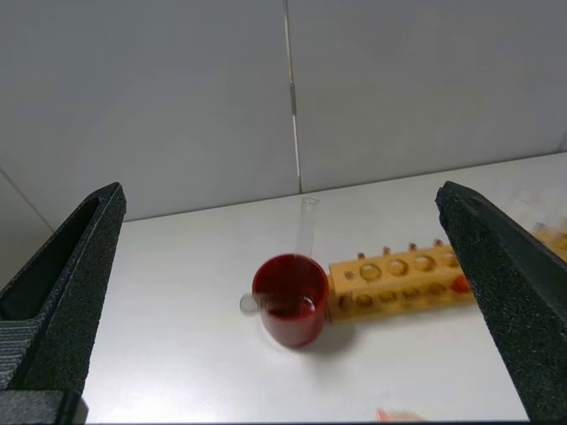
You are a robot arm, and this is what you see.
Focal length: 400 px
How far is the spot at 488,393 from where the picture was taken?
~0.440 metres
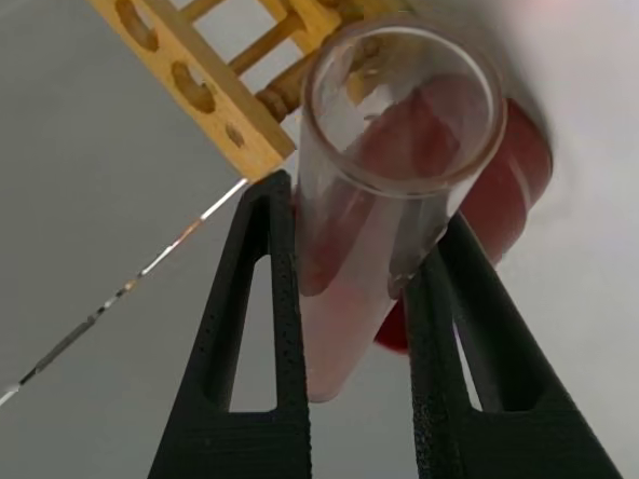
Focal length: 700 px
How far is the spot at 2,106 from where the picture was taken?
~0.424 metres
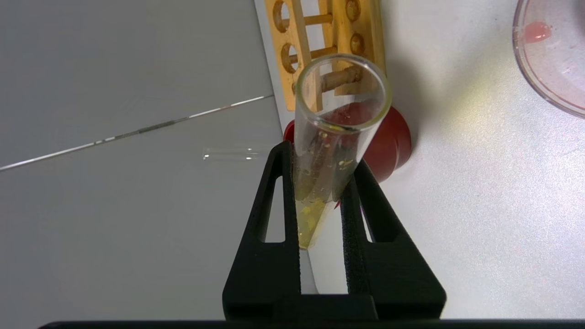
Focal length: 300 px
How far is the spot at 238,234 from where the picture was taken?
~0.474 metres
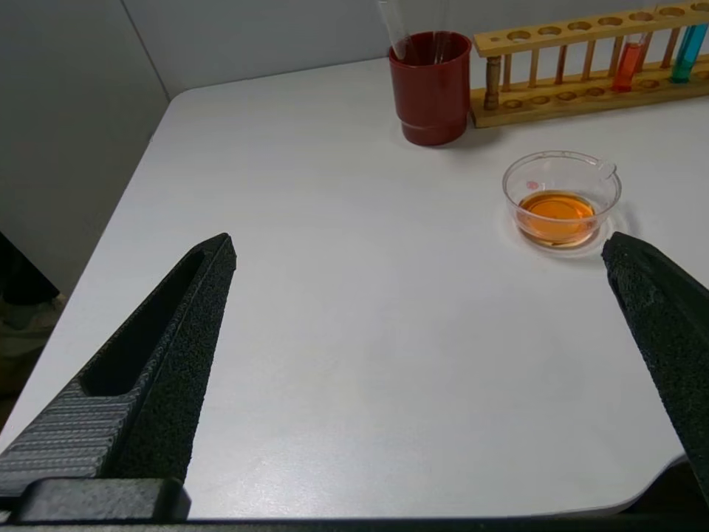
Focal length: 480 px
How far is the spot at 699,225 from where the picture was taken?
~0.354 metres
